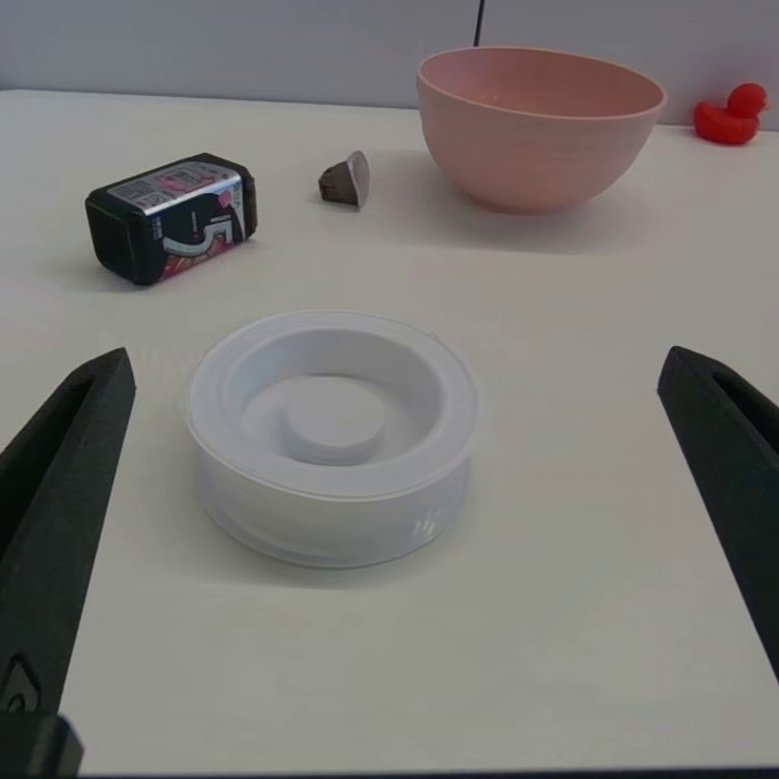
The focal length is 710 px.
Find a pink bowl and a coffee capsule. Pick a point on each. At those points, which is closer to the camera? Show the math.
Pink bowl: pixel (538, 127), depth ≈ 37.0 cm
Coffee capsule: pixel (347, 182), depth ≈ 43.4 cm
Depths: 37.0 < 43.4
Answer: pink bowl
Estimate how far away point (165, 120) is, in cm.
55.5
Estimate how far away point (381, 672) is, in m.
0.20
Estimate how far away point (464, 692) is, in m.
0.20
